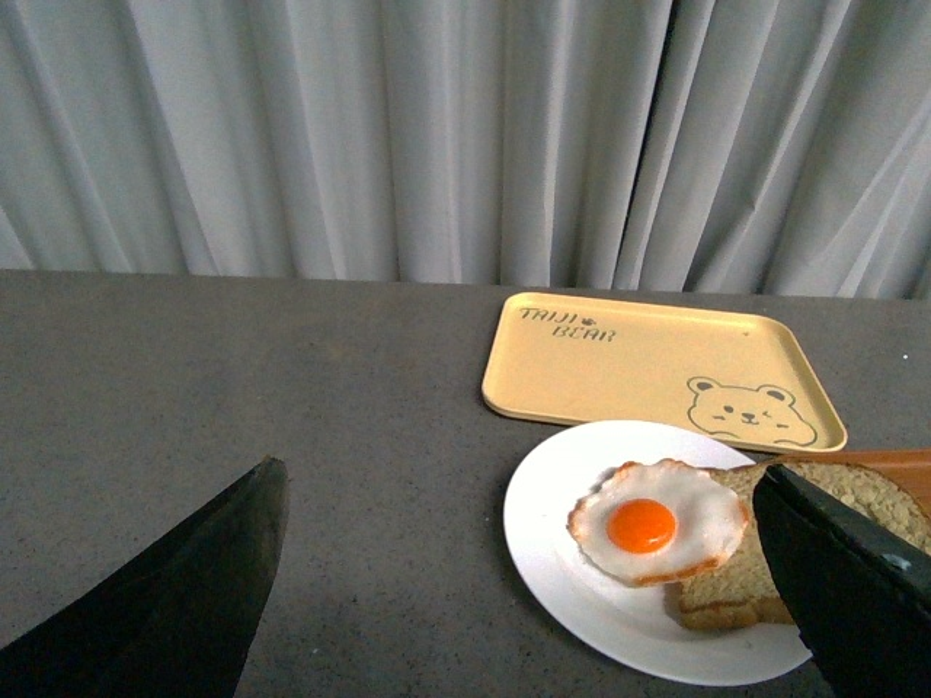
Should the jaws be shifted right to match up with the round white plate at (562,567)? Yes or no?
Answer:
Yes
From the camera, how far is the round white plate at (562,567), in cm? Reply in plain English.
Answer:
Close to 36.6 cm.
